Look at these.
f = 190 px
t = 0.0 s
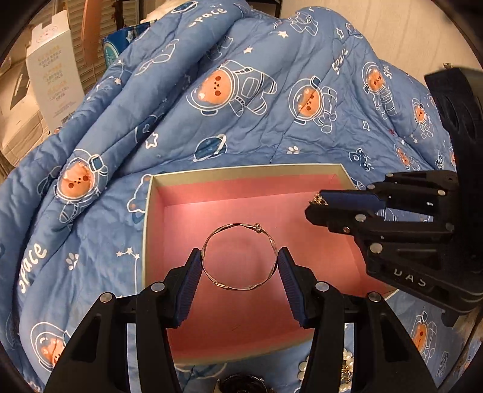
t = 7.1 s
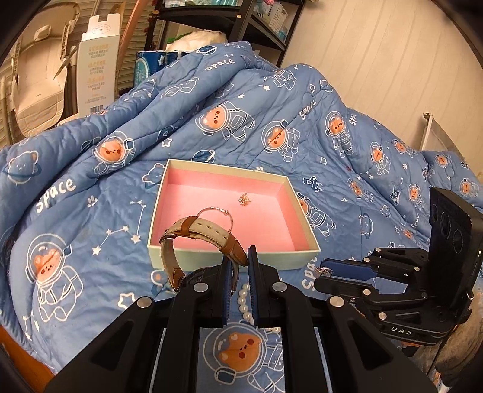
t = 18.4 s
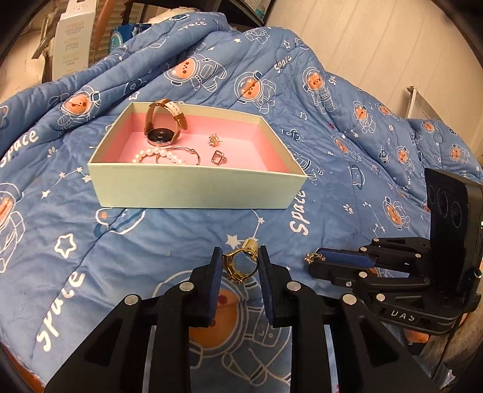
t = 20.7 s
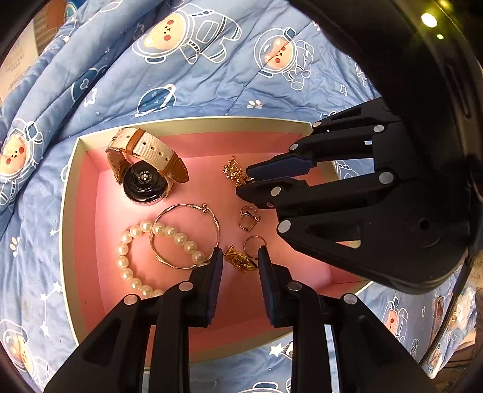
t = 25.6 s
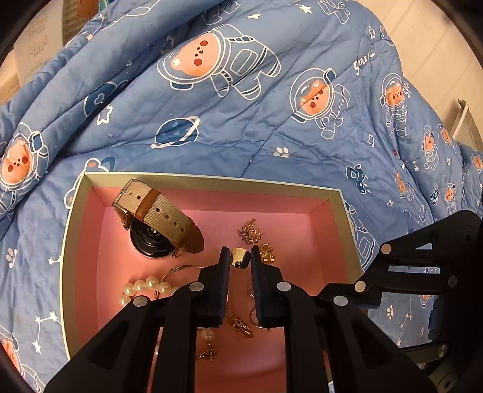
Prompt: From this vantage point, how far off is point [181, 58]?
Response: about 11.7 cm

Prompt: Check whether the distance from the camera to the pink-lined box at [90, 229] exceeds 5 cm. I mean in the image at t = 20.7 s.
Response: yep

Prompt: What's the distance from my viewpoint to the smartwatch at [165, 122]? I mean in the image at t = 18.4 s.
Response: about 23.3 cm

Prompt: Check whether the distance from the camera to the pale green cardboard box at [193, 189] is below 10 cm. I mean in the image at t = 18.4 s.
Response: nope

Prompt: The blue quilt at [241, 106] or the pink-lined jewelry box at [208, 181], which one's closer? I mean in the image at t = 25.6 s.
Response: the pink-lined jewelry box

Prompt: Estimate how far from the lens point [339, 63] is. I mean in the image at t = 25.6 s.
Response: about 15.4 cm

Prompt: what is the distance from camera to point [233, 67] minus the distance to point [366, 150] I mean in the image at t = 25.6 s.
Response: about -12.3 cm

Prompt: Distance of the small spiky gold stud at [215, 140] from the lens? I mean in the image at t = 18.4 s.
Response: about 25.0 cm

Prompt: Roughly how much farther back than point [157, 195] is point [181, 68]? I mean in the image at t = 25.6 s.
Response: about 3.6 cm

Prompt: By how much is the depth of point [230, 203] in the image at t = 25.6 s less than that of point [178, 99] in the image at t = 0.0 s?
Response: 6.3 cm

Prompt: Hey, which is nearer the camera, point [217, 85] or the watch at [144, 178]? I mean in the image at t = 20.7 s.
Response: the watch at [144, 178]

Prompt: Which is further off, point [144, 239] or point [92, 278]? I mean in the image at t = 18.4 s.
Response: point [144, 239]

